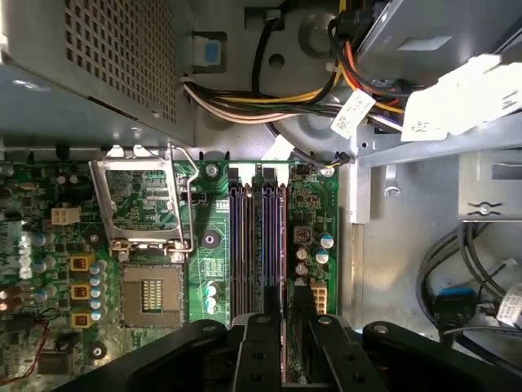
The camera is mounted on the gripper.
- the CPU socket physical width: 4 centimeters
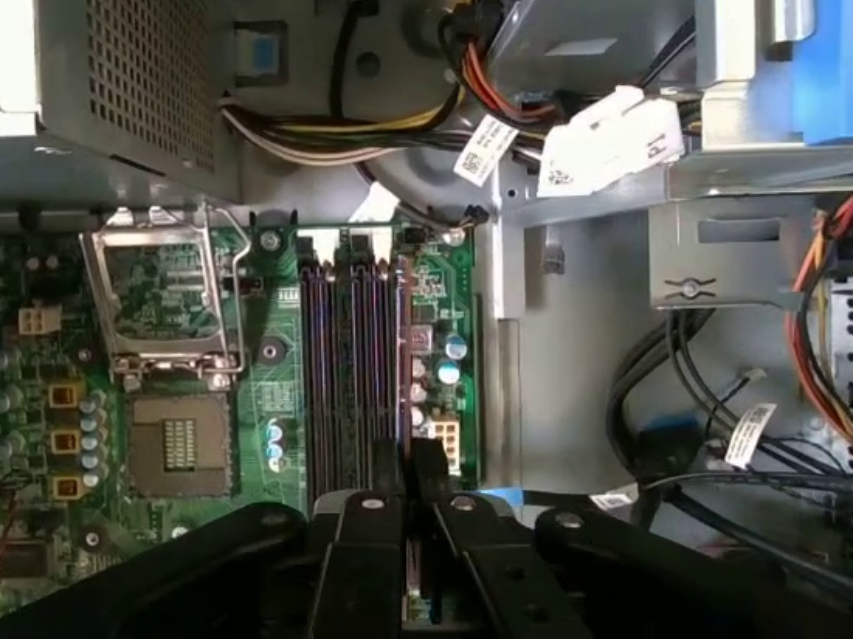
- the empty processor socket physical width: 4 centimeters
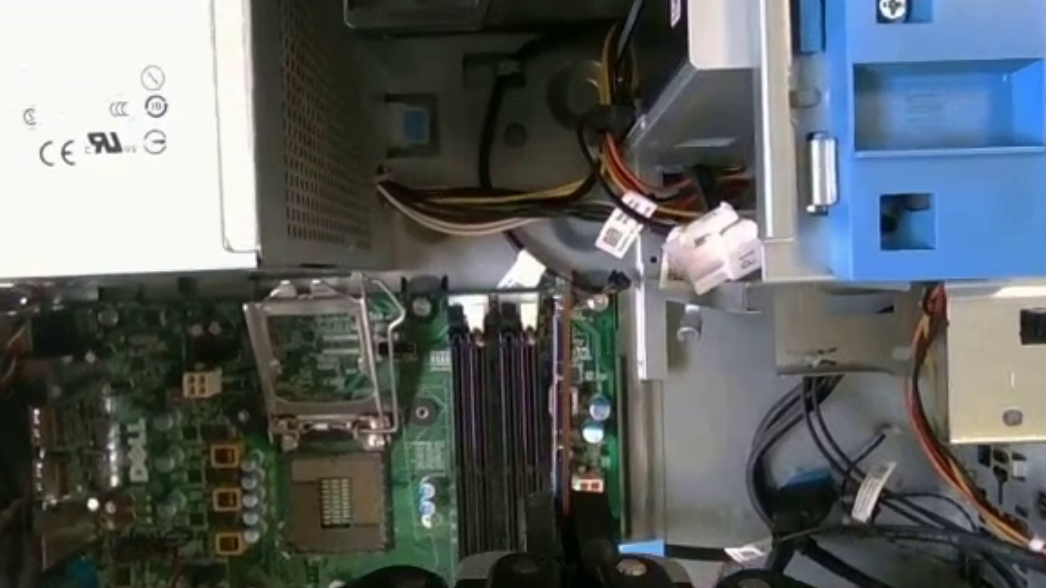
- the processor socket physical width: 4 centimeters
